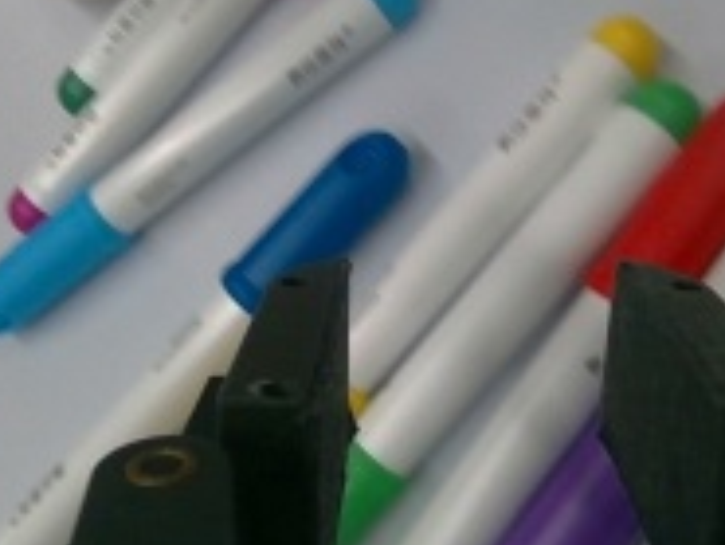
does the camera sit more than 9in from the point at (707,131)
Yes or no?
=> no
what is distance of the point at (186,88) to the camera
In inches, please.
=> 8.5in
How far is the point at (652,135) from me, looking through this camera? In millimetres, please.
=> 159mm
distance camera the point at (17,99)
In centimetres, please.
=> 24.6cm
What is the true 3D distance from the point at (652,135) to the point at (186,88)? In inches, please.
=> 4.6in
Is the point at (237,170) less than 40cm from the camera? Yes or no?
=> yes
